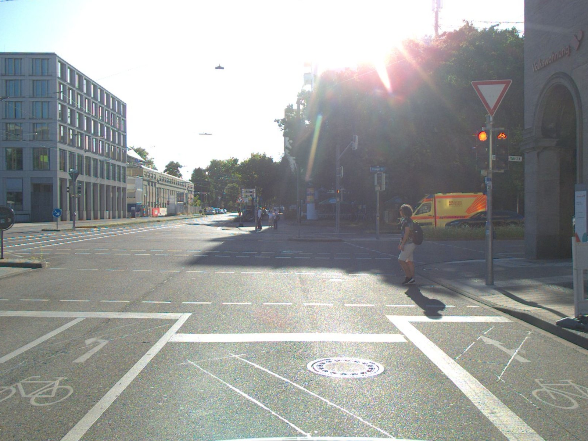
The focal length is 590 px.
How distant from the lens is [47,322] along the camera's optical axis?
8321 mm

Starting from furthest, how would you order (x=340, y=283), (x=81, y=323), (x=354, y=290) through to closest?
(x=340, y=283) → (x=354, y=290) → (x=81, y=323)

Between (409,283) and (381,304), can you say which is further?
(409,283)

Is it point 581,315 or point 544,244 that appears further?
point 544,244

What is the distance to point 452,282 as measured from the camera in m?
13.7

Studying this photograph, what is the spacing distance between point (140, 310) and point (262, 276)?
5.40 metres

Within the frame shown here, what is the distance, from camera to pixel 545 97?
672 inches

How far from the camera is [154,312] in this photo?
935cm

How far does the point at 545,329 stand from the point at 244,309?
15.0 ft

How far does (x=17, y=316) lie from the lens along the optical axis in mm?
8863

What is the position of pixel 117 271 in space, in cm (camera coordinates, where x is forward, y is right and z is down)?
(1530, -455, 124)

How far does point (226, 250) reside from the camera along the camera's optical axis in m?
23.5

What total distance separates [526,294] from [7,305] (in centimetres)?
922

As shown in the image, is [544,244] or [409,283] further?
[544,244]

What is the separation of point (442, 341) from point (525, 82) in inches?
530

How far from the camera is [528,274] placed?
1377 centimetres

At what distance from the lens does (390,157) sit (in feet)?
154

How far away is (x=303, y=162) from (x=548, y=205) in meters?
35.3

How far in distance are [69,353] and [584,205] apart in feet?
40.4

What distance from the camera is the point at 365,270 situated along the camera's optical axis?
650 inches

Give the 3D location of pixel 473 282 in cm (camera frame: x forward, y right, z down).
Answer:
(1331, 403, 133)

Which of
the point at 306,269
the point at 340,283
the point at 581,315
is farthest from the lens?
the point at 306,269

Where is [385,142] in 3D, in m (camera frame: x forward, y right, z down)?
(47.98, 7.43, -6.04)
